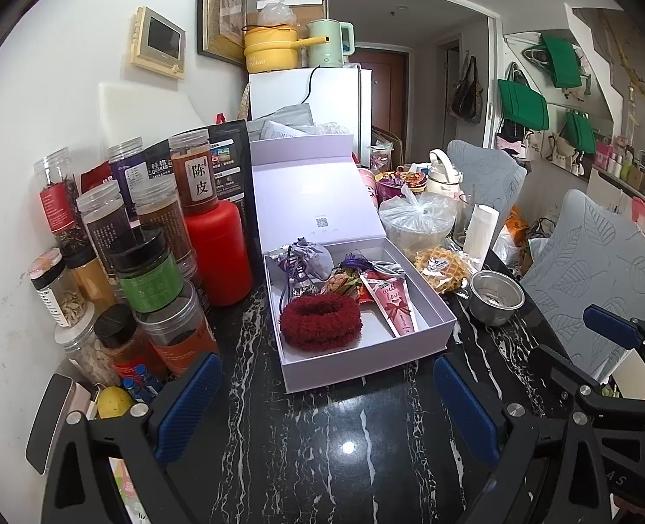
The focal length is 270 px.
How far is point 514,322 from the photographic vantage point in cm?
35.2

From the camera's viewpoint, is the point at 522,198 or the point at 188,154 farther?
the point at 522,198

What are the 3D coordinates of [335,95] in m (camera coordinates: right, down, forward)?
(0.051, -0.681, 0.936)

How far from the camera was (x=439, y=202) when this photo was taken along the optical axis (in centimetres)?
46.5

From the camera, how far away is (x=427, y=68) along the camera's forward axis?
2.534 meters

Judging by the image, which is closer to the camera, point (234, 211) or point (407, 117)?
point (234, 211)

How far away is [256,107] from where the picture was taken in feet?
3.126

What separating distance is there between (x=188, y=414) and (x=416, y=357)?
304 millimetres

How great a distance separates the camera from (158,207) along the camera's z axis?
0.255m

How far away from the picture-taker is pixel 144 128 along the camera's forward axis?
0.401m

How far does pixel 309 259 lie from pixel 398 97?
153.04 inches

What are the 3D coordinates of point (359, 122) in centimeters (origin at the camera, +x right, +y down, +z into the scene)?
(15.3, -59.3, 100.9)

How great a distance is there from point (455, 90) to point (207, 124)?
85.01 inches

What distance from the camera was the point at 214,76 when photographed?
0.711m

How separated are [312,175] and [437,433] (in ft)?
1.606

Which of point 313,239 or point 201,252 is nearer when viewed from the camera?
point 201,252

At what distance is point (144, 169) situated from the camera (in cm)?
30.0
